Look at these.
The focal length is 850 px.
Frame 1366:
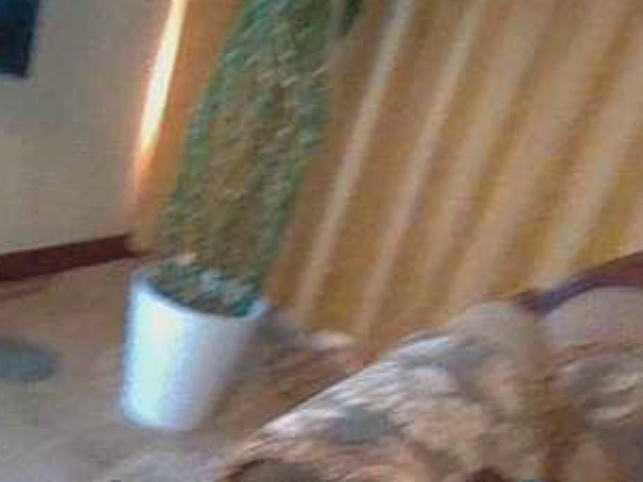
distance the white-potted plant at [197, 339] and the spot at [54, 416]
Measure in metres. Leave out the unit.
0.39
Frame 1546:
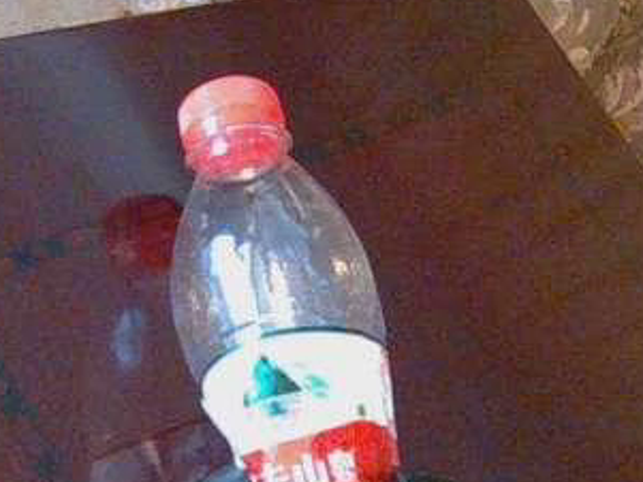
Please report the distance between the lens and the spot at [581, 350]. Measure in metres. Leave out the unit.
0.36
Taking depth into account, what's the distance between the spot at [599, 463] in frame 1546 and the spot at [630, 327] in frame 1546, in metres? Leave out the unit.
0.08
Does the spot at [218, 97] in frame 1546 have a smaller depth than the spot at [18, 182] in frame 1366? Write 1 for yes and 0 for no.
1
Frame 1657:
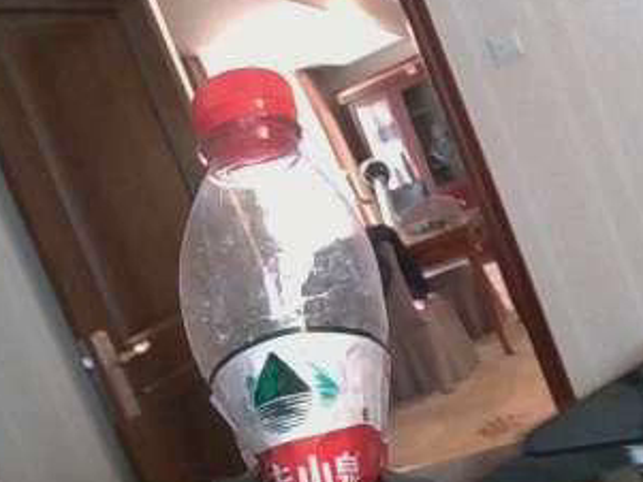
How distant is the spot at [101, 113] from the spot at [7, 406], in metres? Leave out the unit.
0.86
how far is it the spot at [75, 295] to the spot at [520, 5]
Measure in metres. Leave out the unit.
1.46
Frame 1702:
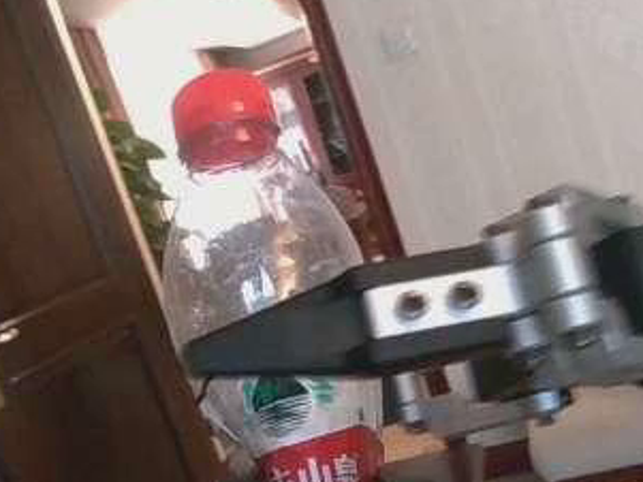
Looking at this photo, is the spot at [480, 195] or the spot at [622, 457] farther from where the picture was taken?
spot at [480, 195]
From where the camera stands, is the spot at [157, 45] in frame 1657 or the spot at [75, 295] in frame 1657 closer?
spot at [75, 295] in frame 1657
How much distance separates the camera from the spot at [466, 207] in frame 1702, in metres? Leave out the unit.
2.48
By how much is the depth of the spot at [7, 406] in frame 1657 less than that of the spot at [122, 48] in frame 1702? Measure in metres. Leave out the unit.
0.82
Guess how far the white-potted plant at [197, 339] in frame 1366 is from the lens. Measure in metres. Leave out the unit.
1.98
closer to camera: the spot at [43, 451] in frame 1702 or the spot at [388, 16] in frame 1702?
spot at [43, 451] in frame 1702
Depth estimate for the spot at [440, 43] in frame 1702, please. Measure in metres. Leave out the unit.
2.42
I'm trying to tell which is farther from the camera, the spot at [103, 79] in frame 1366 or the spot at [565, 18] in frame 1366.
spot at [103, 79] in frame 1366
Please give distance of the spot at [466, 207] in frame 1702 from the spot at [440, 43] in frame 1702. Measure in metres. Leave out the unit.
0.47
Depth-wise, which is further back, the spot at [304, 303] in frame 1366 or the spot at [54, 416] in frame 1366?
spot at [304, 303] in frame 1366
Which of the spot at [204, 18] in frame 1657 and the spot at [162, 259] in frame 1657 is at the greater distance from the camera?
spot at [204, 18] in frame 1657
